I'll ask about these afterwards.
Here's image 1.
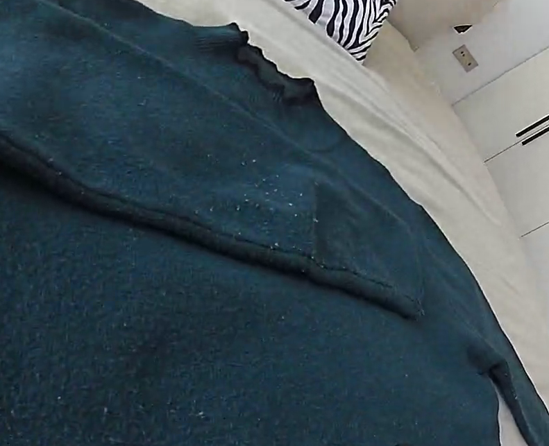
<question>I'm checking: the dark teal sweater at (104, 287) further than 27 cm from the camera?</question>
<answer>no</answer>
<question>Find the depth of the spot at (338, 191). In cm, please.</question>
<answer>About 29.2 cm from the camera.</answer>
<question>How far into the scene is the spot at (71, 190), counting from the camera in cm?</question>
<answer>Roughly 15.0 cm.</answer>
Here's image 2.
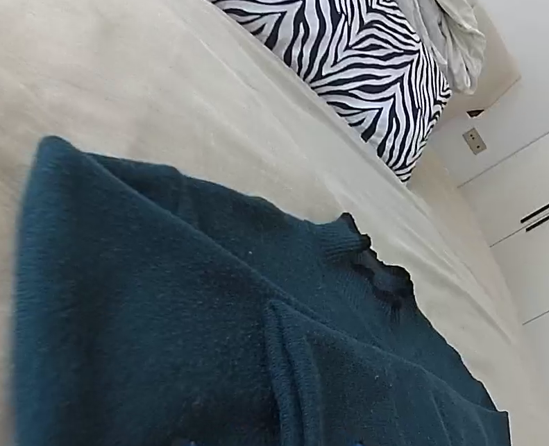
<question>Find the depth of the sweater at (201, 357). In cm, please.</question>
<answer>It's 14.9 cm away.</answer>
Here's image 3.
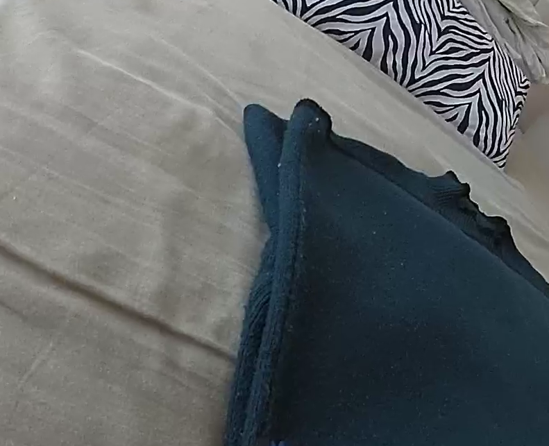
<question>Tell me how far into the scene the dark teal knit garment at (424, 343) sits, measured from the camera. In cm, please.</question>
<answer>That's 18.6 cm.</answer>
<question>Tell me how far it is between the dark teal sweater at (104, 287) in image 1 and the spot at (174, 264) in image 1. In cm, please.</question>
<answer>Around 3.5 cm, point to point.</answer>
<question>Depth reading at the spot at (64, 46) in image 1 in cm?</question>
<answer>The depth is 19.2 cm.</answer>
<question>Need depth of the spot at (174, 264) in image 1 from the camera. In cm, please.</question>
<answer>Around 16.9 cm.</answer>
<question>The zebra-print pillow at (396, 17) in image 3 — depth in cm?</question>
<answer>69.9 cm from the camera.</answer>
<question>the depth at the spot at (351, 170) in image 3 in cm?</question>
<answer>It's 26.5 cm away.</answer>
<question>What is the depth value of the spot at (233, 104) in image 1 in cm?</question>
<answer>About 26.8 cm.</answer>
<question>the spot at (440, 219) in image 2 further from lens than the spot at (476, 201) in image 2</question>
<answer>no</answer>
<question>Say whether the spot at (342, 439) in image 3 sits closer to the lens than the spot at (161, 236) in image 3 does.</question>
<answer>yes</answer>
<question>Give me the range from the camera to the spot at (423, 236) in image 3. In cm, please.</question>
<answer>I'd say 25.5 cm.</answer>
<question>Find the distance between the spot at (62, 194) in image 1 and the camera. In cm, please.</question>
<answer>It's roughly 14.8 cm from the lens.</answer>
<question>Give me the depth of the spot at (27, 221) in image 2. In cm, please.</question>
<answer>I'd say 12.9 cm.</answer>
